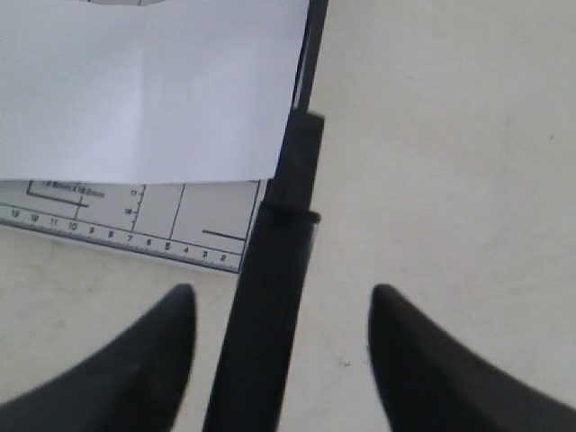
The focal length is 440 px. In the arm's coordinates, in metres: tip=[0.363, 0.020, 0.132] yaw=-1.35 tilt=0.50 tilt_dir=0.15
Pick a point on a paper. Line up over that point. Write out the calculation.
Paper: at (168, 92)
Going straight down, the gripper lands at: (282, 314)
Gap right in the picture: about -0.059 m
Gap up in the picture: about 0.110 m
Picture right, in the arm's axes = (cos(yaw), sin(yaw)) = (cos(-1.35), sin(-1.35)) = (0.219, -0.976)
Picture up, in the arm's axes = (-sin(yaw), cos(yaw)) = (0.976, 0.219)
Move = gap right * picture right + gap up * picture up = -0.059 * (0.219, -0.976) + 0.110 * (0.976, 0.219) = (0.094, 0.082) m
Target = tip + move = (0.363, 0.020) + (0.094, 0.082) = (0.457, 0.102) m
Length of the move = sqrt(0.094^2 + 0.082^2) = 0.125 m
Lined up already (within 0.02 m)? 0.125 >= 0.02, so no
